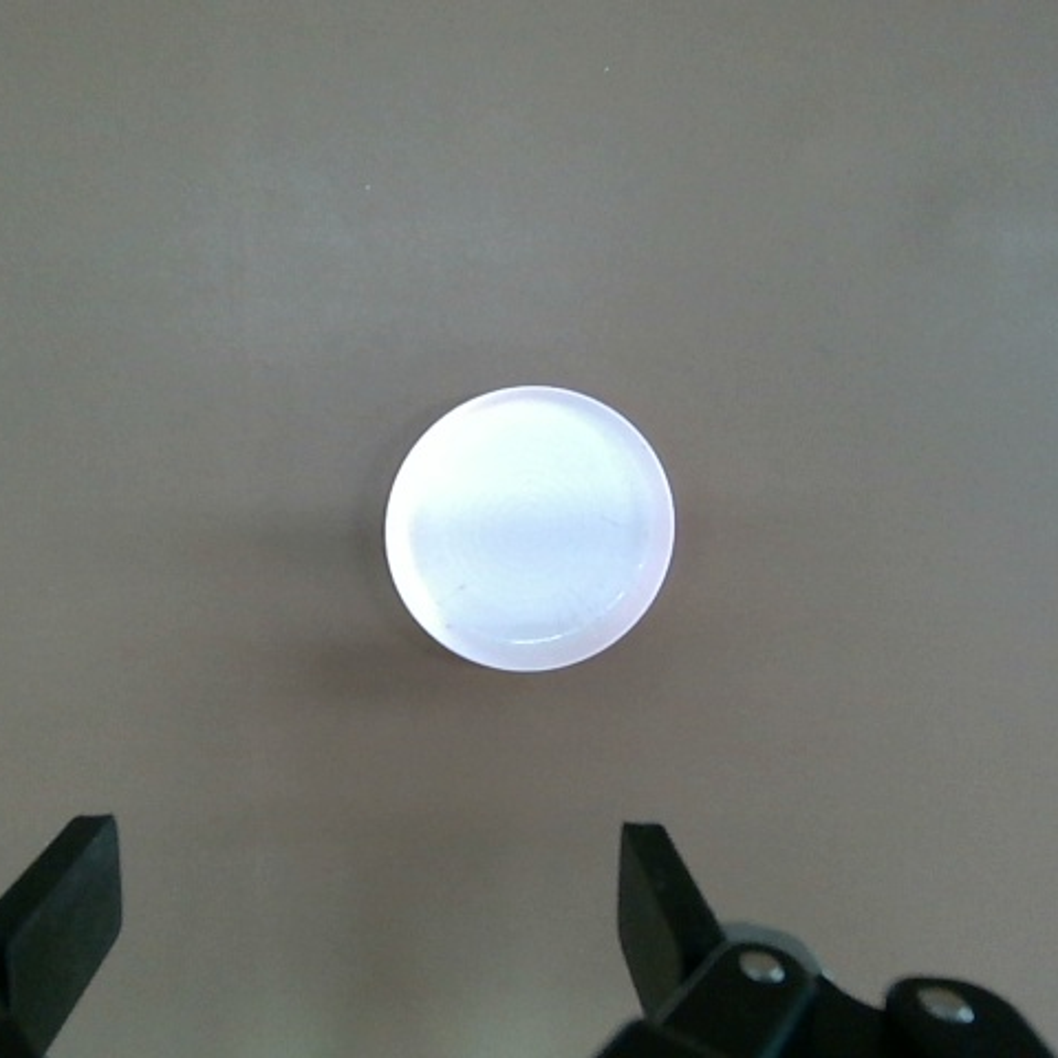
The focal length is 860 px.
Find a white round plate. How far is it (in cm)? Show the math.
Pixel: (527, 523)
Endpoints: (428, 630), (632, 426)
Span in pixels = √((632 − 428)² + (630 − 426)²) = 288 px
Actual span ≈ 18.4 cm
Distance = focal length × actual span ÷ span in pixels = 860 × 18.4 ÷ 288 = 54.9 cm
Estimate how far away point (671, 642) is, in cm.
57.8
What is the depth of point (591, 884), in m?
0.607
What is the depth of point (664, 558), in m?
0.547
